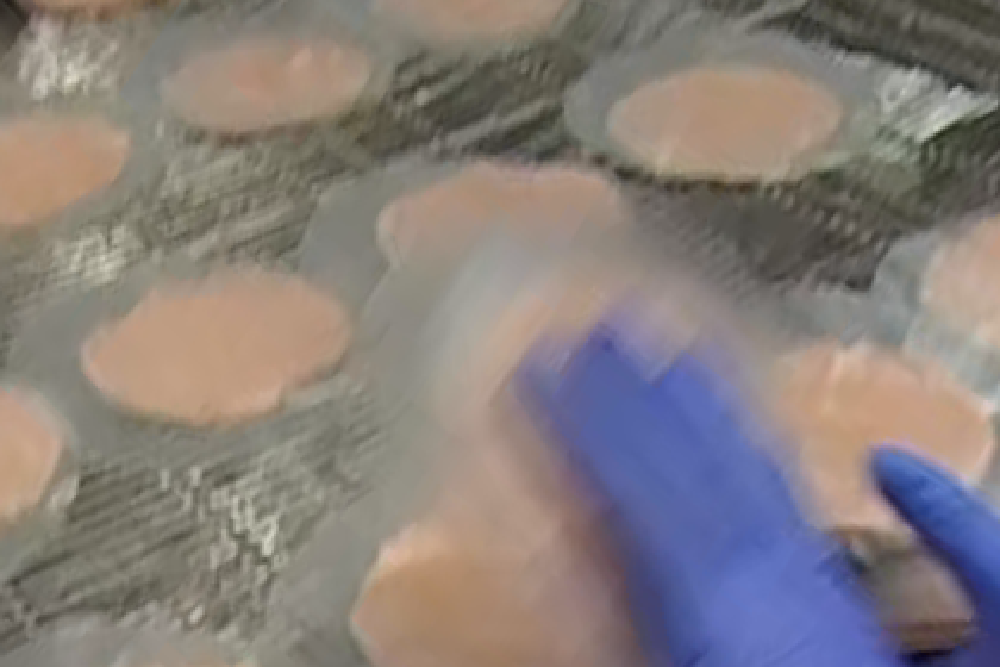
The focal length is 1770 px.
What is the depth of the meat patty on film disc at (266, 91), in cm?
77.1
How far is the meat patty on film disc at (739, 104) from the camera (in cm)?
72.2
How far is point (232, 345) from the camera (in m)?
0.610
